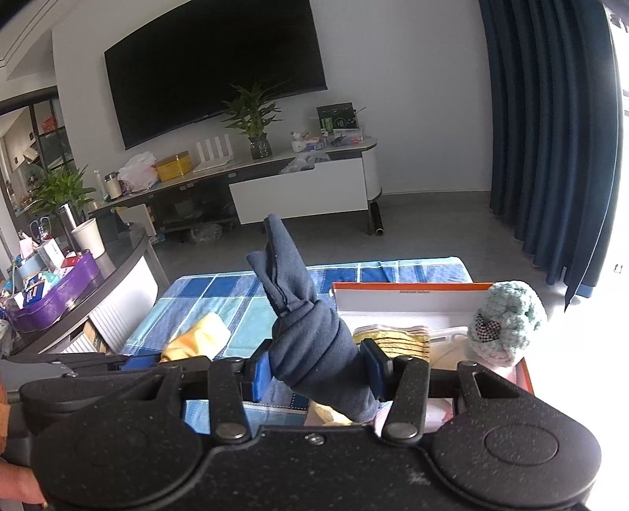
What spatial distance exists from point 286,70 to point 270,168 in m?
0.558

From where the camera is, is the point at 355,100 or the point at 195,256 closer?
the point at 355,100

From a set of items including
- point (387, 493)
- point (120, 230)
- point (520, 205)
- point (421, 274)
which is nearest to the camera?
point (387, 493)

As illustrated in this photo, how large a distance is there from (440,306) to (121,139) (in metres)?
2.164

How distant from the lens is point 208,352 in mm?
209

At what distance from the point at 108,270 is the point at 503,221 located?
1638 mm

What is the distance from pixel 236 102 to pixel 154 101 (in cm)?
65.6

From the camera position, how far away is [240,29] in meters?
1.082

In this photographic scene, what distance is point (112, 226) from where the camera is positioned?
75.1 cm

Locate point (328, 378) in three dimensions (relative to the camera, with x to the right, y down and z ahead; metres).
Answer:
(0.005, 0.044, 0.120)

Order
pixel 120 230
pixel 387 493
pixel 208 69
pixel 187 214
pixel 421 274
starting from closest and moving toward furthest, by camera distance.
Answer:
pixel 387 493, pixel 421 274, pixel 120 230, pixel 208 69, pixel 187 214

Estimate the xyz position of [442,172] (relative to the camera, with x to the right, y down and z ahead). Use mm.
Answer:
(710, -585, 1480)

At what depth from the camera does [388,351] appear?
265 millimetres

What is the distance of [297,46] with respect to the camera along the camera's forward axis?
1.136 m

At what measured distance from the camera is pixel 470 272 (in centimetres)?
103.1

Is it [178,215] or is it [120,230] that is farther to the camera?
[178,215]

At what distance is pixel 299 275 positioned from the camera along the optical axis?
0.138 meters

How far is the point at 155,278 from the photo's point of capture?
0.880 m

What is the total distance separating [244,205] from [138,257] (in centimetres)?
67.6

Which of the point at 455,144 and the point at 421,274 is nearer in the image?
the point at 421,274

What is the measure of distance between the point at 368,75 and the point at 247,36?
665mm

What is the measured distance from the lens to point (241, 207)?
50.40 inches

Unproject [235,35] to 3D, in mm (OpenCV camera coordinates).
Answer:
(-425, -1255, 1100)
